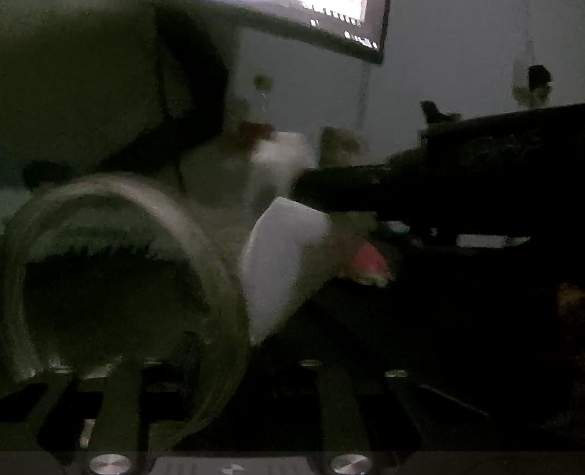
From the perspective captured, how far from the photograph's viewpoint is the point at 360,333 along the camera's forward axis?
0.275m

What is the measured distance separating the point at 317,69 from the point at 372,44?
10.40 inches

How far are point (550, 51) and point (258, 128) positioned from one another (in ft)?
3.677

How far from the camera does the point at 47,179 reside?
45.5 cm

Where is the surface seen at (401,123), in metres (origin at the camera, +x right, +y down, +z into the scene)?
(0.237, -0.240, 0.830)

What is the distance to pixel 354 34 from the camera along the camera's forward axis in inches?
17.74

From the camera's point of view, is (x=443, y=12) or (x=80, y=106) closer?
(x=80, y=106)

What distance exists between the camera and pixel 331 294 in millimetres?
339

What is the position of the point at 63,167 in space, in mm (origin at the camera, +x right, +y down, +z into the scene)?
(-303, -96, 479)

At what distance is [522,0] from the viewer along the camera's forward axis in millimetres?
947

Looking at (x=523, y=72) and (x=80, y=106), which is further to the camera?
(x=523, y=72)

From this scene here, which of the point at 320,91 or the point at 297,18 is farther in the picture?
the point at 320,91

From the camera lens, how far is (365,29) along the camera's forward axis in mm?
456

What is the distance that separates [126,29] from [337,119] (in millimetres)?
415

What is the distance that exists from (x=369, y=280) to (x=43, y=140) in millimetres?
507

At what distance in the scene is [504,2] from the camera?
0.910m

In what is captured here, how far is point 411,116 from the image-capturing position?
0.838 metres

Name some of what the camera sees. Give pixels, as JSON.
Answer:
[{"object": "clear glass container", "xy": [119, 285]}, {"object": "tissue", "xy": [280, 263]}]
